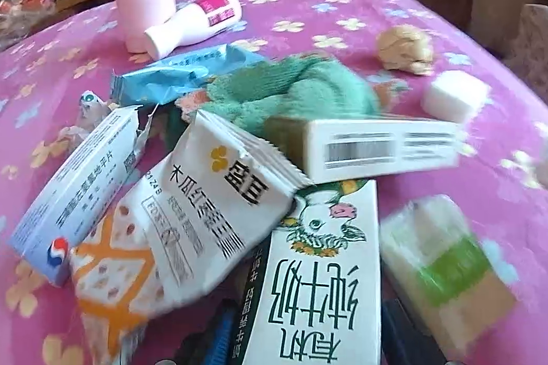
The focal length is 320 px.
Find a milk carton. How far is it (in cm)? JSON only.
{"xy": [303, 364], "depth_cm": 9.0}
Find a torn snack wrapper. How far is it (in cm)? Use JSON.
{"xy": [196, 213], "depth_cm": 12.3}
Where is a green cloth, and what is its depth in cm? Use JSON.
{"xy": [297, 86], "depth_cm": 17.9}
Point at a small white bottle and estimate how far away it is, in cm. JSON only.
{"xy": [199, 20], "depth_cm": 27.1}
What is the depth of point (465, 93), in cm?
22.1
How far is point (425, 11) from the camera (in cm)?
42.5
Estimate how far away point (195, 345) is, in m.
0.09
